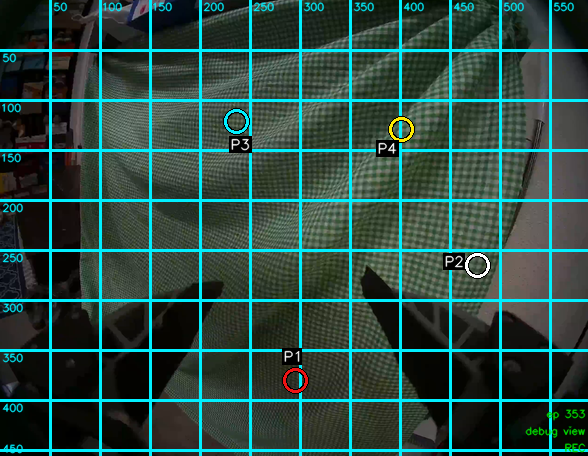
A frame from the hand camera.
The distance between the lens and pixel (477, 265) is 17.7 cm.
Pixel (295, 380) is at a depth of 27.7 cm.
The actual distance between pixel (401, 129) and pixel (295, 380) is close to 30.6 cm.
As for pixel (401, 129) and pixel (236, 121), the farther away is pixel (236, 121).
